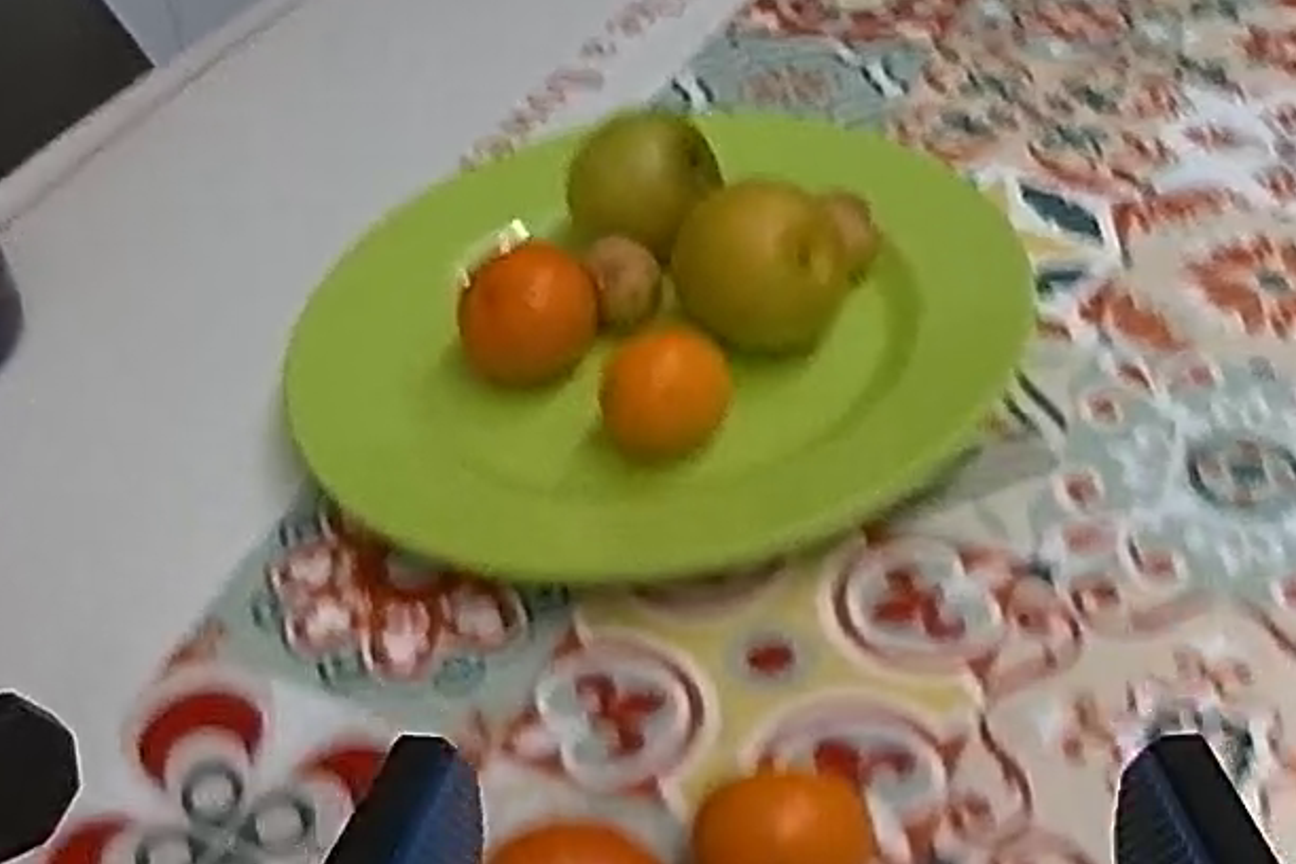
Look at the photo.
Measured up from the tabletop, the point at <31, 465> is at 0.0 centimeters.
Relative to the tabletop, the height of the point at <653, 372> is 3.1 centimeters.
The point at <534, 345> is 2.5 centimeters above the tabletop.
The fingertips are 12.5 centimeters off the tabletop.
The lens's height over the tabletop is 23.7 centimeters.
